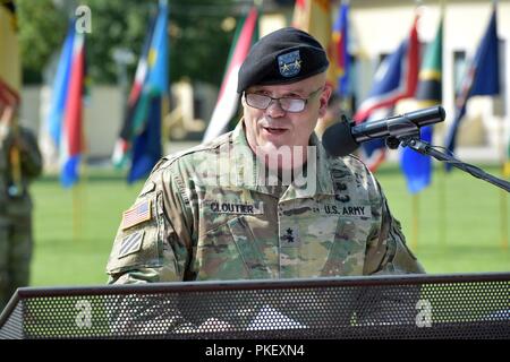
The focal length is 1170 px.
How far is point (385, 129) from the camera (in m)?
2.523
